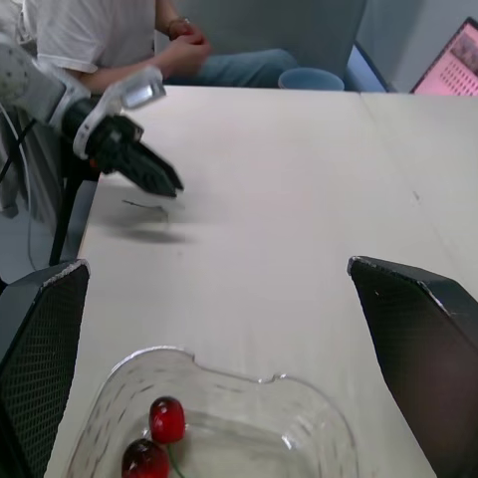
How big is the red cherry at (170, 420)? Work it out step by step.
Actual size ~ 2.4 cm
Endpoints: (149, 420), (184, 420)
Size in pixels = 184 - 149 = 35 px
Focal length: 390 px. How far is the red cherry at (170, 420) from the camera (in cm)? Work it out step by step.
Distance = focal length * actual size / size in pixels = 390 * 2.4 / 35 = 26.7 cm
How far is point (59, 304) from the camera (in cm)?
8.0
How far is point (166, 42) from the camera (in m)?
0.907
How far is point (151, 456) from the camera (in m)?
0.258
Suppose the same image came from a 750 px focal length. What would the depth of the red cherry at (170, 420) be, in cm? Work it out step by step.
Distance = focal length * actual size / size in pixels = 750 * 2.4 / 35 = 51.4 cm
